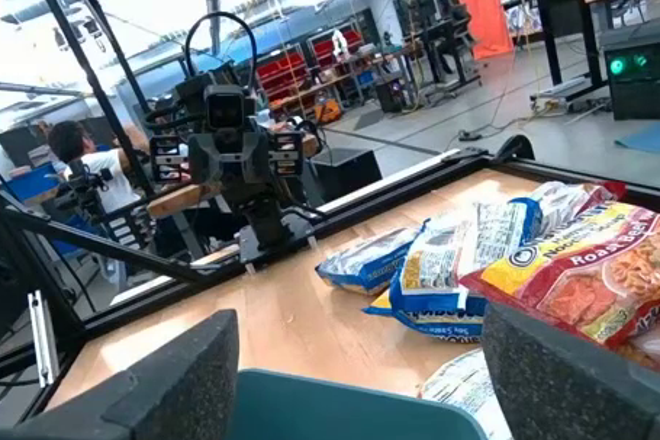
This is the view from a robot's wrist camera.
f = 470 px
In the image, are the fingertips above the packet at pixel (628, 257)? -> No
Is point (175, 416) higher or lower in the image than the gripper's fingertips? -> Lower
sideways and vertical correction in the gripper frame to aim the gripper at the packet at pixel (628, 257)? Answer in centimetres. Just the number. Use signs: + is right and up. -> (+18.6, -4.8)
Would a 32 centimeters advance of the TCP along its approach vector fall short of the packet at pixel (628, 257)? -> No
